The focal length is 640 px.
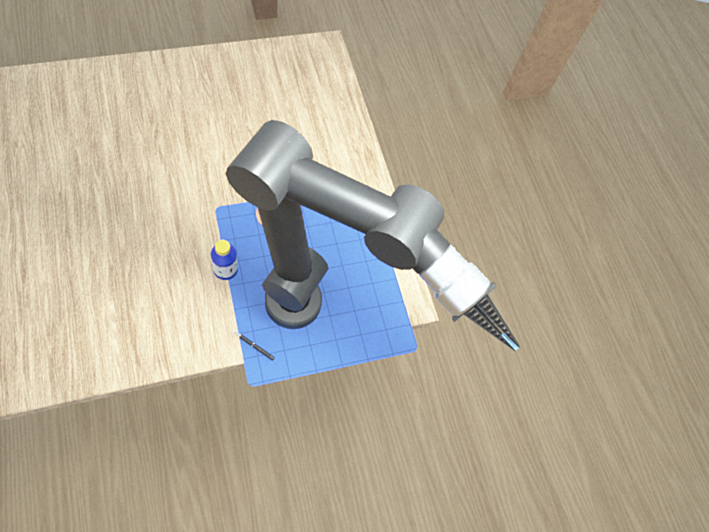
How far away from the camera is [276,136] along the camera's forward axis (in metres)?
0.961

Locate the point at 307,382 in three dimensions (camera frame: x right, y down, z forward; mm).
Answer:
(-163, 408, 2249)

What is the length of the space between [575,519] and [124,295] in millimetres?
1661

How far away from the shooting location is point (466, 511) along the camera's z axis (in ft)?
6.976

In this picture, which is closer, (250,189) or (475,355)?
(250,189)

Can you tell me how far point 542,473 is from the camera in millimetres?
2211

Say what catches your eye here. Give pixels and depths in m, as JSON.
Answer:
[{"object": "pen", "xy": [255, 346], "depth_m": 1.354}, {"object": "bottle", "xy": [224, 260], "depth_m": 1.346}]

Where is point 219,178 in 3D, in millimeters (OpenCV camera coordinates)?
(-323, -208, 1532)

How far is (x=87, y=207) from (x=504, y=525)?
162.5 centimetres

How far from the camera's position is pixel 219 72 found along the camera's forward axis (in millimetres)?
1671

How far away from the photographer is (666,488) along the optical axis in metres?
2.239

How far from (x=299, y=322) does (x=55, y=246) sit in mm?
566

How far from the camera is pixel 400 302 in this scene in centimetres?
144.8

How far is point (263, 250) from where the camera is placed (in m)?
1.463

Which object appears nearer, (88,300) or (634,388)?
(88,300)

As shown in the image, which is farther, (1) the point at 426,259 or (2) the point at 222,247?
(2) the point at 222,247

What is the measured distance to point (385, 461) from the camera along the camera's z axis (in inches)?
85.21

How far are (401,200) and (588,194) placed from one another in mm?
1978
